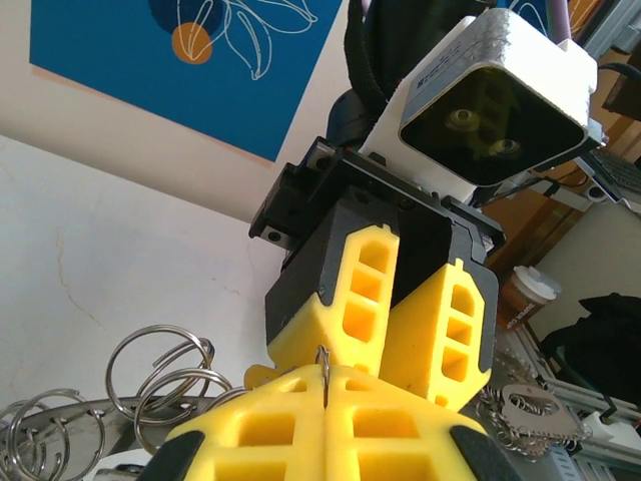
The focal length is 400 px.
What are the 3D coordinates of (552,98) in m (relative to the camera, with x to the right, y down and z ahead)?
(0.064, -0.039, 0.107)

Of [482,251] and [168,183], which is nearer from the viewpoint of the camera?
[482,251]

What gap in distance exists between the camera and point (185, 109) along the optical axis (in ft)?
2.184

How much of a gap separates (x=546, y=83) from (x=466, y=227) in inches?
2.55

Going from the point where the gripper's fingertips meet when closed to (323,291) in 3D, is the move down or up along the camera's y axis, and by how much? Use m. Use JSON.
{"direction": "up", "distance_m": 0.020}

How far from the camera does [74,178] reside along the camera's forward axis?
648mm

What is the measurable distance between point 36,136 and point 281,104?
0.436m

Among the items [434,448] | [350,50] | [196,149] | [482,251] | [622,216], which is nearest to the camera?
[434,448]

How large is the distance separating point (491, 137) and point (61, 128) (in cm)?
76.6

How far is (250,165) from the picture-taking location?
72.4 cm

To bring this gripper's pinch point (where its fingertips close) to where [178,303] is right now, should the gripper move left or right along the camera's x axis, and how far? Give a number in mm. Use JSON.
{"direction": "left", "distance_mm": 197}

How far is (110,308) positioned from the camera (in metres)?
0.489

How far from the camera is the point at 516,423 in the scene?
0.602 m

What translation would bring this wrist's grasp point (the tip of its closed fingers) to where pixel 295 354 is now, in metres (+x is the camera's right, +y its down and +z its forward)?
(-0.009, 0.000, 0.026)

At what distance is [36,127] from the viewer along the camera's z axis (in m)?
0.676

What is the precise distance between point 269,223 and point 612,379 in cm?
180.0

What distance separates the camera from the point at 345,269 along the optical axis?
0.122m

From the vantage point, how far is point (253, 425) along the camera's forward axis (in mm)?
72

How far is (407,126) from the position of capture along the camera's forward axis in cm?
13.5

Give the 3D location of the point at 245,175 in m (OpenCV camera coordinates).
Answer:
(-0.140, -0.119, 0.734)

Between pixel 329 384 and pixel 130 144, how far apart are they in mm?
731

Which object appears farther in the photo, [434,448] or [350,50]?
[350,50]

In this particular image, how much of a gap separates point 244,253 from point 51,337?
0.316m

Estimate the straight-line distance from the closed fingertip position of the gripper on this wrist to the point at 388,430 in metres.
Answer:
0.024

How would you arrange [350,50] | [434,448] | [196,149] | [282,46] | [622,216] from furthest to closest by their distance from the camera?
[622,216]
[196,149]
[282,46]
[350,50]
[434,448]

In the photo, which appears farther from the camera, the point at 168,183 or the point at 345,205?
the point at 168,183

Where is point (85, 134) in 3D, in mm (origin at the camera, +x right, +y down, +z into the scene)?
(-413, -184, 684)
